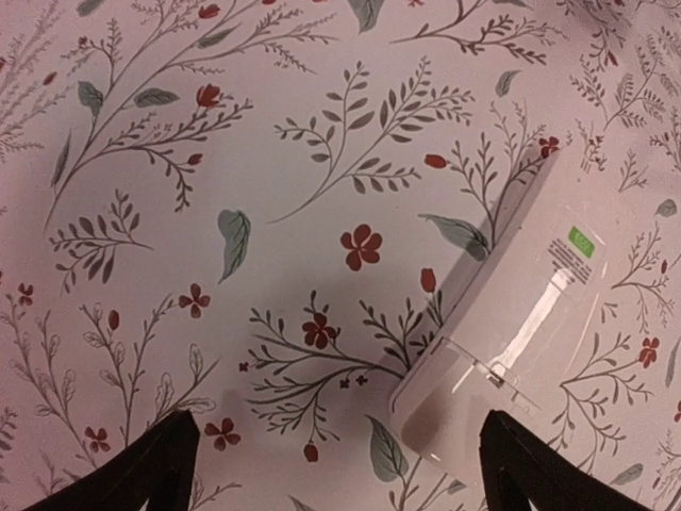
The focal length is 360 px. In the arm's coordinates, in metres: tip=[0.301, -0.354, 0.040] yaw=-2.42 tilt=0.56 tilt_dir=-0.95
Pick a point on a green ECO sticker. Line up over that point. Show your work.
Green ECO sticker: at (585, 245)
Going straight down, the gripper lands at: (332, 400)
Gap right in the image ~ 0.103 m
Gap up in the image ~ 0.058 m
Image right, in the arm's axes = (cos(yaw), sin(yaw)) = (cos(-2.42), sin(-2.42)) = (-0.751, -0.661)
Image up, in the arm's axes = (-sin(yaw), cos(yaw)) = (0.661, -0.751)
Move = gap right * image right + gap up * image up = 0.103 * (-0.751, -0.661) + 0.058 * (0.661, -0.751) = (-0.039, -0.112) m
Target = tip + move = (0.301, -0.354) + (-0.039, -0.112) = (0.262, -0.466) m
Distance to move = sqrt((-0.039)**2 + (-0.112)**2) = 0.119 m
Lined up to begin with (within 0.02 m)? 0.119 >= 0.02, so no
